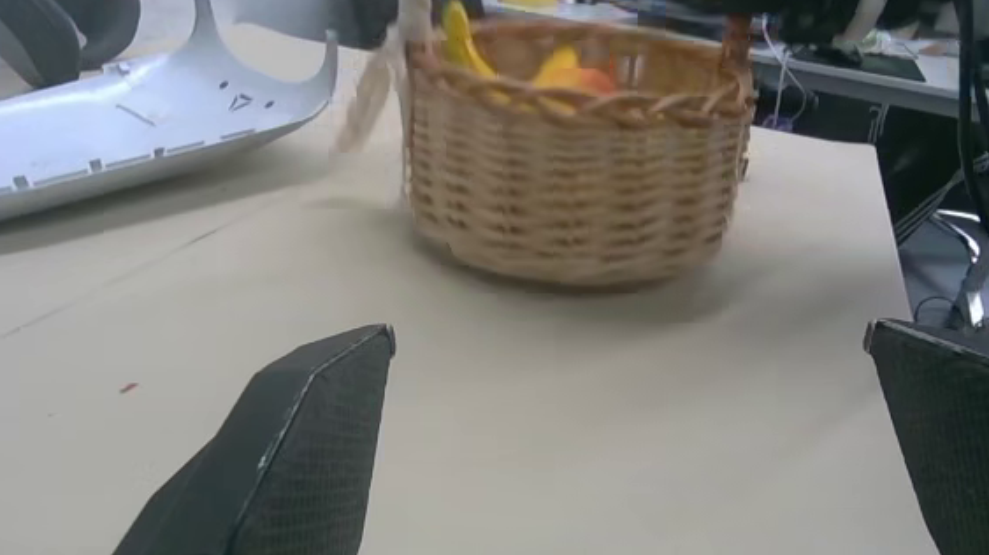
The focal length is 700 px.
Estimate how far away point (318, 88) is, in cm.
47.7
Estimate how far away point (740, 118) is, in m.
0.343
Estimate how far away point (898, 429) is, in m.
0.094
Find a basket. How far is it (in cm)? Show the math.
Pixel: (578, 188)
Edges: (404, 66), (751, 109)
Apparent size = sqrt((751 - 404)^2 + (109 - 66)^2) = 350 px
Actual size: about 17.4 cm
Distance from the camera = focal length * actual size / apparent size = 700 * 17.4 / 350 = 34.8 cm
